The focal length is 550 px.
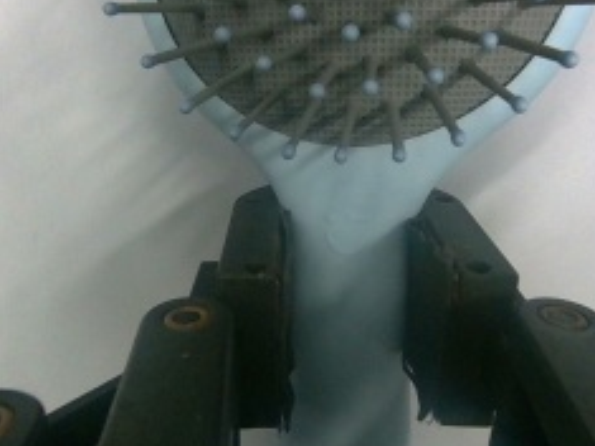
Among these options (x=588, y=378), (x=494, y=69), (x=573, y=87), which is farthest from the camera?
(x=573, y=87)

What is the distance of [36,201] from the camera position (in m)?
0.124

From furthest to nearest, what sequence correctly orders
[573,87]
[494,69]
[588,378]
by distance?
[573,87] → [494,69] → [588,378]

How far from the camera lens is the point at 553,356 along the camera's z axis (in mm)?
65

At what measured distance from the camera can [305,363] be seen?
0.319 feet

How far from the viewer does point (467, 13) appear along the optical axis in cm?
8.0

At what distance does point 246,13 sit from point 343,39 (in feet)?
0.050

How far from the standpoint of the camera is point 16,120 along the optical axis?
0.398 ft

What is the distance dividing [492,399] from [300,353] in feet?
0.107

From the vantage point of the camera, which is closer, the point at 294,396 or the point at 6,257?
the point at 294,396

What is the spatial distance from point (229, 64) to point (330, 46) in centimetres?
1.6

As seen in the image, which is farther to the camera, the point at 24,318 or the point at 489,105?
the point at 24,318

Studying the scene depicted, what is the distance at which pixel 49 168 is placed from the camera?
0.123 m

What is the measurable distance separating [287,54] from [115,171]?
0.057m

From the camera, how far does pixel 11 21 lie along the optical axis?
118mm

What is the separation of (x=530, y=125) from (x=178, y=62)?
0.243 feet

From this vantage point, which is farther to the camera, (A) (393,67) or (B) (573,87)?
(B) (573,87)

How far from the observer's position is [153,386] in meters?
0.060

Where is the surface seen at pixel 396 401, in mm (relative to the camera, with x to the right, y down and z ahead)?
(17, 31, 97)

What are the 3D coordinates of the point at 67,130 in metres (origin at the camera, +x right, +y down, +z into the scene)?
(-0.051, -0.021, 0.121)

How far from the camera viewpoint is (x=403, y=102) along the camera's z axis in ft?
0.276

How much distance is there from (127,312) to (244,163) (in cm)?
4.4

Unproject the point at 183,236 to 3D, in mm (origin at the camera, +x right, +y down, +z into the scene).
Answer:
(-26, 3, 124)
